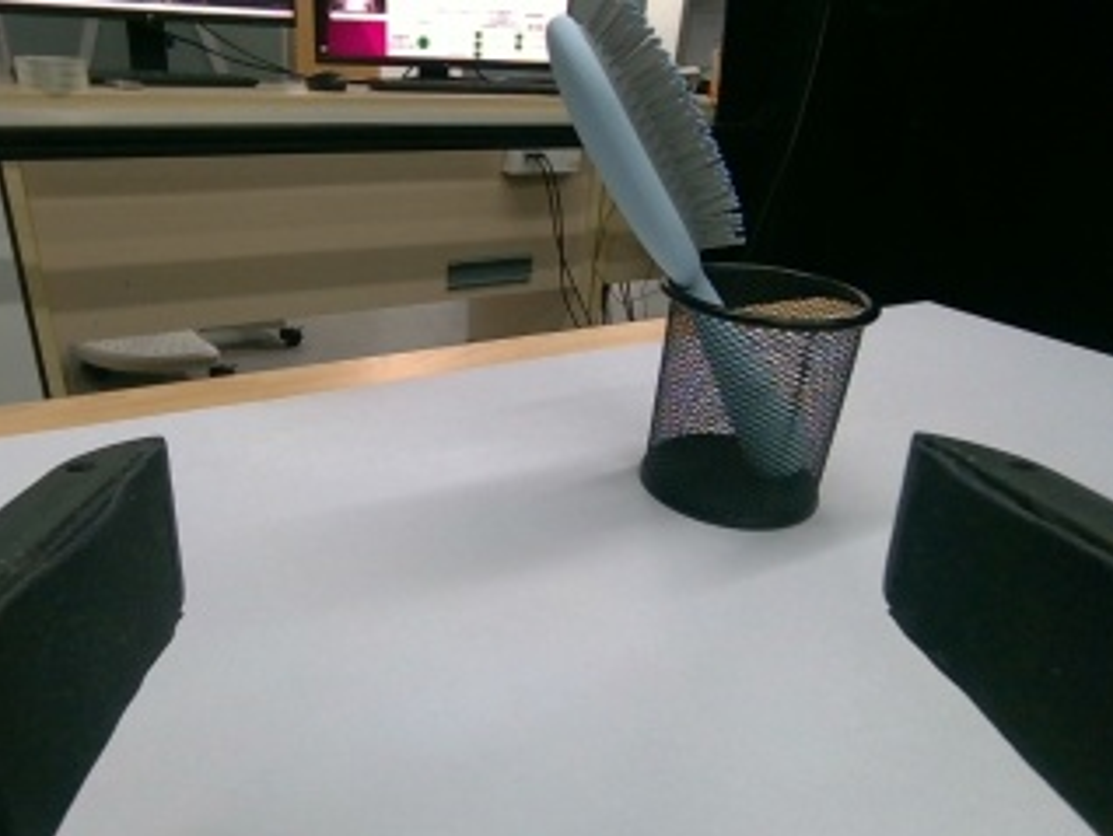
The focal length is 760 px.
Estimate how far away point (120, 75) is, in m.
1.472
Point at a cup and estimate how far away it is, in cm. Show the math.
Position in the image: (761, 351)
Edge pixels: (660, 384), (837, 408)
Span in pixels = sqrt((837 - 660)^2 + (408 - 384)^2) = 179 px
Real span: about 7.3 cm
Depth = focal length * real span / span in pixels = 760 * 7.3 / 179 = 31.0 cm
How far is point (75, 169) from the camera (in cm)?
125.4
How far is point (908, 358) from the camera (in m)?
0.548
